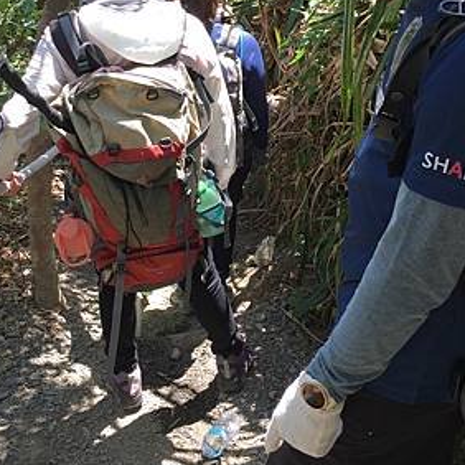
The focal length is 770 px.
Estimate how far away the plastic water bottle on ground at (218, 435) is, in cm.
240.3
